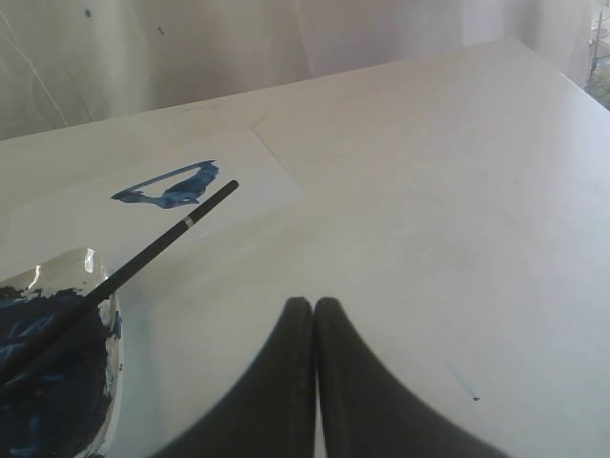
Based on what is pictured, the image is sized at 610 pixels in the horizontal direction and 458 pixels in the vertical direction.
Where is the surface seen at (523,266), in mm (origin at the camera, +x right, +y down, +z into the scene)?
(151, 40, 326)

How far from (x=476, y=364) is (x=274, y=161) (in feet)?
1.026

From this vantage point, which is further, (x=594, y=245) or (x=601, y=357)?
(x=594, y=245)

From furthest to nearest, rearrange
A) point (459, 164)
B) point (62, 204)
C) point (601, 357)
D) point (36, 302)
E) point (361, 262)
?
point (62, 204) > point (459, 164) > point (36, 302) > point (361, 262) > point (601, 357)

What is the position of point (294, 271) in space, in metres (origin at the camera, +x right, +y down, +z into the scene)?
(-0.007, 0.050, 0.371)

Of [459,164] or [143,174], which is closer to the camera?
[459,164]

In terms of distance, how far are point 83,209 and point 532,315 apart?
1.486 ft

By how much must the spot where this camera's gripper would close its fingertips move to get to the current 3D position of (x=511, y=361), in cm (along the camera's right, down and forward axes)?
(11.8, 5.4, 15.3)

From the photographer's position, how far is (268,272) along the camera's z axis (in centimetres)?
37.8

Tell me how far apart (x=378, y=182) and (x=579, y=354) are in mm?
223

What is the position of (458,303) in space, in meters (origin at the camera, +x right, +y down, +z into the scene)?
(0.102, 0.063, 0.313)

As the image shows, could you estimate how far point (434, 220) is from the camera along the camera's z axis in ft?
1.260

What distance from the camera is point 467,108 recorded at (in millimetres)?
524

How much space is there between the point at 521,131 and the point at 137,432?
16.39 inches

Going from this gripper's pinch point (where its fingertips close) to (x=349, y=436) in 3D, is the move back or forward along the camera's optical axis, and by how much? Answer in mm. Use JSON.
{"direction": "back", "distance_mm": 56}

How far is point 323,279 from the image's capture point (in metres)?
0.357

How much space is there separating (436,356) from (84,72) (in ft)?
2.418

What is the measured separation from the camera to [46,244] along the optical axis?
0.480 m

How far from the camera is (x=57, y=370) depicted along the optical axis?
334mm

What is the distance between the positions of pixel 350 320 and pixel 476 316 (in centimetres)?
8.1

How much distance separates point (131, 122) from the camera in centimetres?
70.6

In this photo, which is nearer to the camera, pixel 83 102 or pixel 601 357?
pixel 601 357

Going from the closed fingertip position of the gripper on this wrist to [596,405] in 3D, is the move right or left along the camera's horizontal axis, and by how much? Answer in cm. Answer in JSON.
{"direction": "right", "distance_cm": 14.8}

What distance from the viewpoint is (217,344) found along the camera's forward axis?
1.079 feet

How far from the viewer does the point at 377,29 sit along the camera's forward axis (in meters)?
0.735

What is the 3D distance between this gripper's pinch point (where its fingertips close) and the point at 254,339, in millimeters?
216

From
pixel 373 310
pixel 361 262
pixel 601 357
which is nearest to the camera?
pixel 601 357
